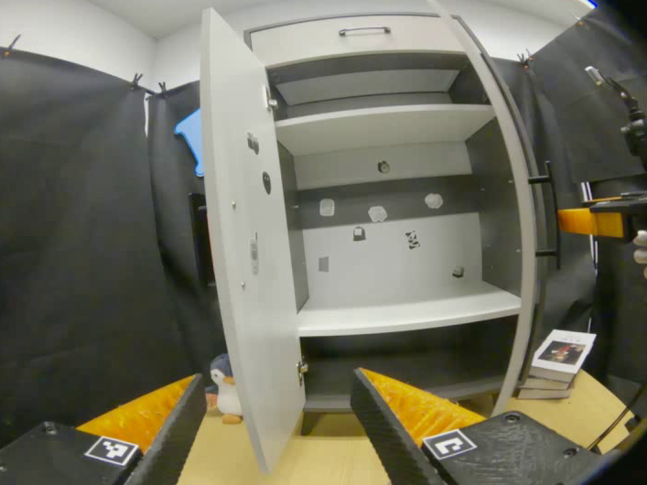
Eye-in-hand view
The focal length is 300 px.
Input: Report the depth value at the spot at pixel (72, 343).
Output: roughly 54.9 cm
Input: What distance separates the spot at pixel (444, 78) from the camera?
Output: roughly 57.5 cm
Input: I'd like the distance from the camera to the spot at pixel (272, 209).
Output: roughly 42.1 cm
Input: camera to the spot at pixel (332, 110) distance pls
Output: roughly 71.4 cm
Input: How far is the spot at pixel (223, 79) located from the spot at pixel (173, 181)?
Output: roughly 79.9 cm
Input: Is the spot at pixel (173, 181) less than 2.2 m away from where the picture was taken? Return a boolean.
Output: true
